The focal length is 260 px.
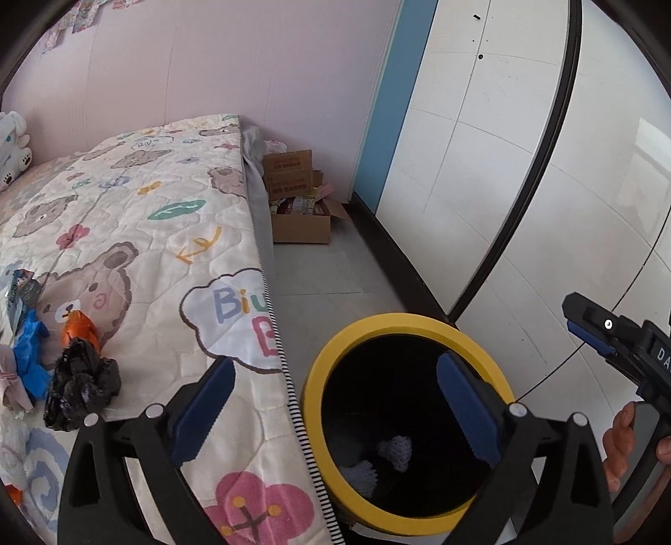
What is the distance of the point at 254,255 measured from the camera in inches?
12.82

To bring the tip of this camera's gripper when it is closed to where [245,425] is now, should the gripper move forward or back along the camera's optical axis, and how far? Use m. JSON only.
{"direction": "forward", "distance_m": 0.040}

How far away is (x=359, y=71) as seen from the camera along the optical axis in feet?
3.618

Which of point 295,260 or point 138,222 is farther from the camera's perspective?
point 295,260

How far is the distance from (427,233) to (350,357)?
2.677ft

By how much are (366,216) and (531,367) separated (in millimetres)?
1185

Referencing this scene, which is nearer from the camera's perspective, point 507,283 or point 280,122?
point 507,283

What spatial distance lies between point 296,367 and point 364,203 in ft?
3.492

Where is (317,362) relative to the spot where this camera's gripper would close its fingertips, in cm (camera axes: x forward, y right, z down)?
(12.1, -1.8, 4.3)

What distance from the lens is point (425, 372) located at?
0.356 metres

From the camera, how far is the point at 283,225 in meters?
1.324

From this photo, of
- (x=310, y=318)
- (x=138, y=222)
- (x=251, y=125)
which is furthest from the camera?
(x=251, y=125)

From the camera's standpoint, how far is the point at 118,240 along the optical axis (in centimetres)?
28.8

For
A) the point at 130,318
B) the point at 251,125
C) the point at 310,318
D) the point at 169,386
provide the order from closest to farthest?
the point at 169,386 → the point at 130,318 → the point at 310,318 → the point at 251,125

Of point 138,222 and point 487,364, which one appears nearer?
point 487,364

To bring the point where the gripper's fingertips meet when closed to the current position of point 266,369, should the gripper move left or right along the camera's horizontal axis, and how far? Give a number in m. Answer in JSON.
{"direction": "left", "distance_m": 0.060}

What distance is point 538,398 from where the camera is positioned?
502 mm

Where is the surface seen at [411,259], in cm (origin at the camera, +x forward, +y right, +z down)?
(109.6, 33.3, -11.4)

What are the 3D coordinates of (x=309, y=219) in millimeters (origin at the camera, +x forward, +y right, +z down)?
(1359, -141, -353)

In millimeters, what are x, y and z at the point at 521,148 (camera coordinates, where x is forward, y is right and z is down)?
(514, 531, -390)

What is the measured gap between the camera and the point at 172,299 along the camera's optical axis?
23.9cm

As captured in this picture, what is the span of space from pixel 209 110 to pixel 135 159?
2.334ft

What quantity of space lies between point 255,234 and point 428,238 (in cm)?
77.2

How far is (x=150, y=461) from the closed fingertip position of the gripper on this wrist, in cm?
10.1

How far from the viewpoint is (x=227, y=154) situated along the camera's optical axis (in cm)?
65.2

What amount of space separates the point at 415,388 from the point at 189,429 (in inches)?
14.63

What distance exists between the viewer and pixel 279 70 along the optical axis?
1.013 meters
